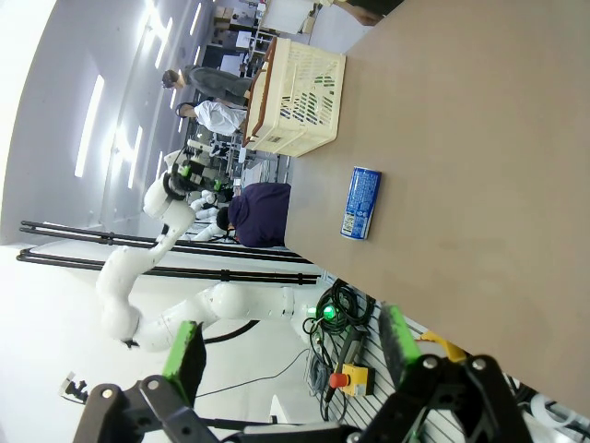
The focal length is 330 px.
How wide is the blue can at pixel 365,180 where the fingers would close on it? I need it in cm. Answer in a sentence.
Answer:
A grasp on the blue can at pixel 365,180 requires a jaw opening of about 5.1 cm.
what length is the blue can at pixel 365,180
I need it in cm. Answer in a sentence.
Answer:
The span of the blue can at pixel 365,180 along its longest direction is 13.0 cm.
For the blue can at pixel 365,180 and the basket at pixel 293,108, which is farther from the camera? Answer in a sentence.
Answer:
Comparing the blue can at pixel 365,180 with the basket at pixel 293,108, the object at greater depth is the basket.
